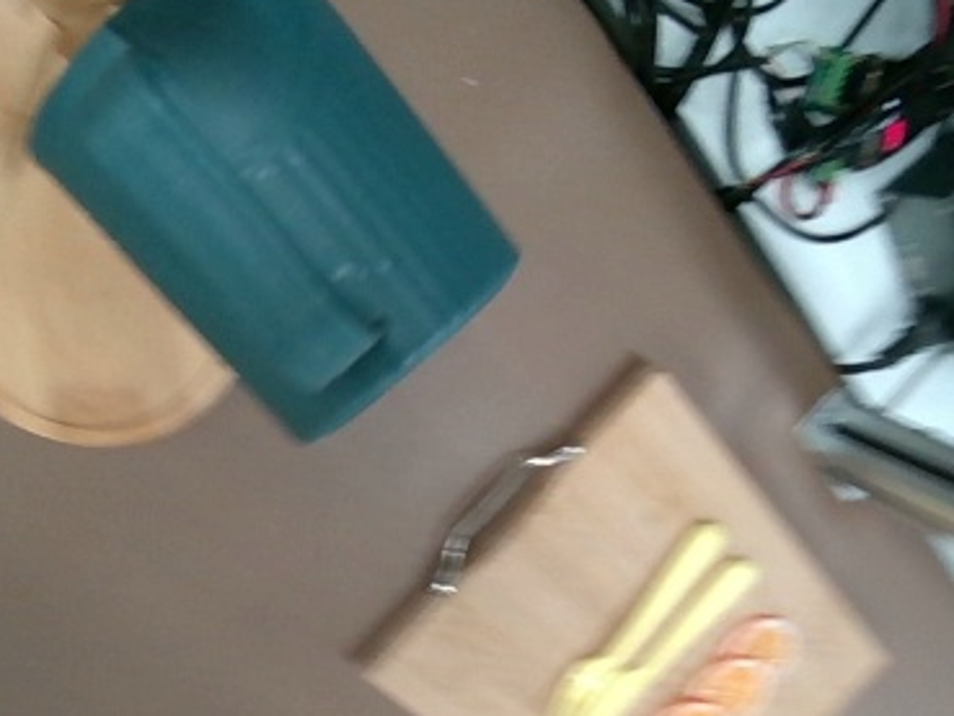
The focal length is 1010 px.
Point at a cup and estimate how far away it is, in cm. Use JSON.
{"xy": [270, 179], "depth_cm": 20.7}
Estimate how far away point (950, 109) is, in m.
0.572
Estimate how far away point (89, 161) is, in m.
0.200
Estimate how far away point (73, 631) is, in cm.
50.5
